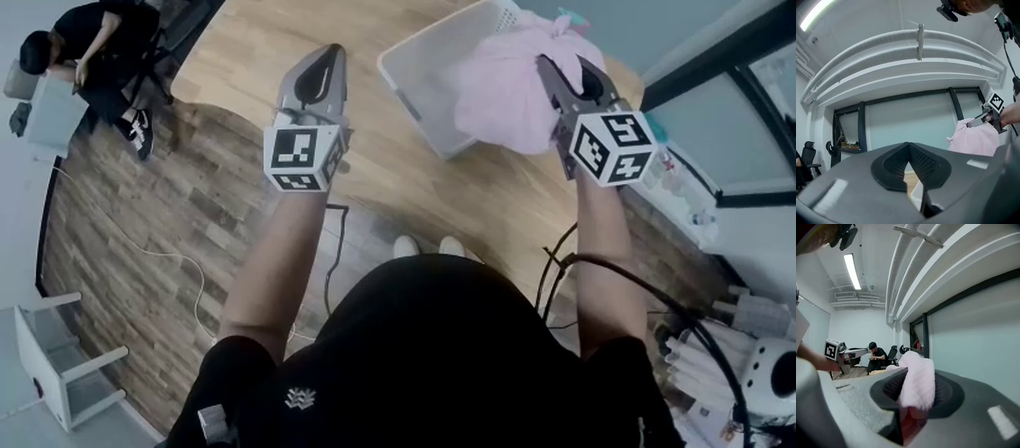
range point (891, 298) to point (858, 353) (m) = 1.28
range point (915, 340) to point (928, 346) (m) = 0.97
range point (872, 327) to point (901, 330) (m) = 1.54
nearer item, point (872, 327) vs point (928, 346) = point (928, 346)
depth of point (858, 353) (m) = 0.26
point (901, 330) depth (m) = 2.44
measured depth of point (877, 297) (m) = 2.63
